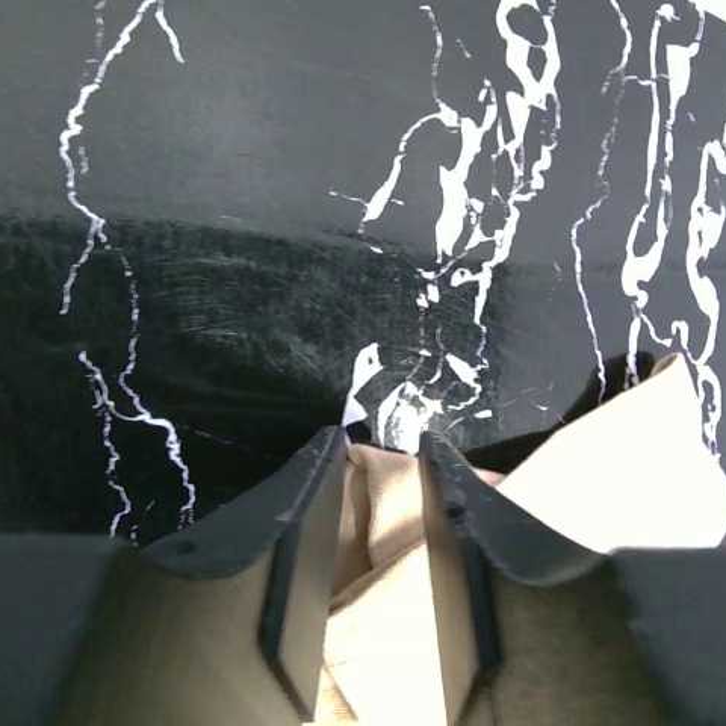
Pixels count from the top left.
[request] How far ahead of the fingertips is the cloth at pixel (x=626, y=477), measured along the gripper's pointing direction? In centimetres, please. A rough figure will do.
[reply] 2
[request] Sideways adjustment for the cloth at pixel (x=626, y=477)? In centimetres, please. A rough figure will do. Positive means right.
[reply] 8
